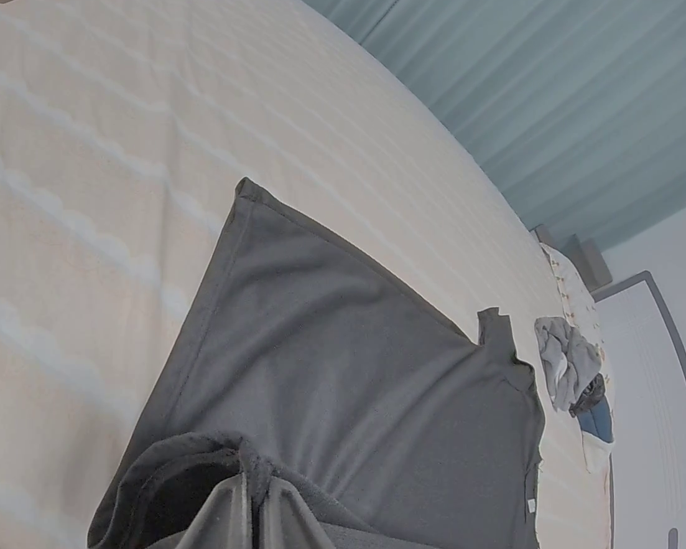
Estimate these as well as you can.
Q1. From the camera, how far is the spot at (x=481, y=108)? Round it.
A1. 143 centimetres.

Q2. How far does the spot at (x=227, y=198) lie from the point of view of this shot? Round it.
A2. 27 centimetres.

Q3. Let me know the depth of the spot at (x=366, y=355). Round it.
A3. 29 centimetres.

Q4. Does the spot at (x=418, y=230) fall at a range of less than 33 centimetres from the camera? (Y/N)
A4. N.

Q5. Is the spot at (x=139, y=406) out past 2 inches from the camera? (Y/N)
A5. Y.

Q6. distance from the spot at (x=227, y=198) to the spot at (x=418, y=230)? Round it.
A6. 32 centimetres.

